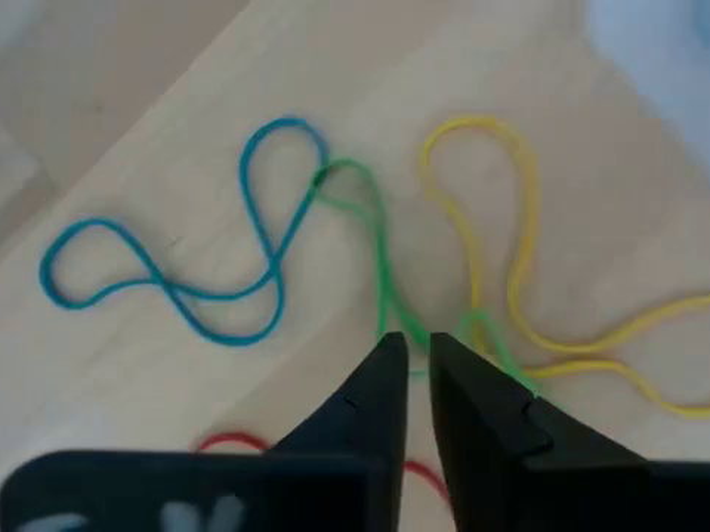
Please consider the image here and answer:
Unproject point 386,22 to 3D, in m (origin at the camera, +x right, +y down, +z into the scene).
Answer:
(0.010, -0.077, 0.152)

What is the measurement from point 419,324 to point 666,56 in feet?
0.368

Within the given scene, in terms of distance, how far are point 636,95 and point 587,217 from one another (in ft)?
0.131

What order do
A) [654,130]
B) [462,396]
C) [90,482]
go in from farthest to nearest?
[654,130] > [462,396] > [90,482]

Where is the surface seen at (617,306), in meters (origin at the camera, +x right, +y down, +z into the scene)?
(0.085, 0.013, 0.154)

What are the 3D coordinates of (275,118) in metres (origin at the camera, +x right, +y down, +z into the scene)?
(-0.026, -0.049, 0.159)

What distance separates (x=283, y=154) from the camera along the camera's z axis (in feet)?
0.523

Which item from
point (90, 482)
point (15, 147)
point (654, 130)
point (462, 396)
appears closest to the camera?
point (90, 482)

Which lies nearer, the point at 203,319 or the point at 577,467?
the point at 577,467

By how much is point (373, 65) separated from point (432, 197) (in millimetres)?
46

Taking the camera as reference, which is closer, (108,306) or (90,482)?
(90,482)

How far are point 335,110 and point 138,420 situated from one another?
13.1cm

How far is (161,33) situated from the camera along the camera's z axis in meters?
0.159

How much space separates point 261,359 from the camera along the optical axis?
0.167 m

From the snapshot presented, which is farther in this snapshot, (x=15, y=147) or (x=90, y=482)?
(x=15, y=147)

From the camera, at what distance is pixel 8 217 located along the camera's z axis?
0.561 feet

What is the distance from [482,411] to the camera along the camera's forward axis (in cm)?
6.8

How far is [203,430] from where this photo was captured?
171 millimetres

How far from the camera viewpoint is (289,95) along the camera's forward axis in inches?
6.20

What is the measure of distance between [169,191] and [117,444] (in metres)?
0.095

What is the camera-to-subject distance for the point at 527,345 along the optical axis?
0.158 metres

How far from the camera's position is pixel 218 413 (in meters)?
0.170

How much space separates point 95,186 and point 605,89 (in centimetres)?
17.2
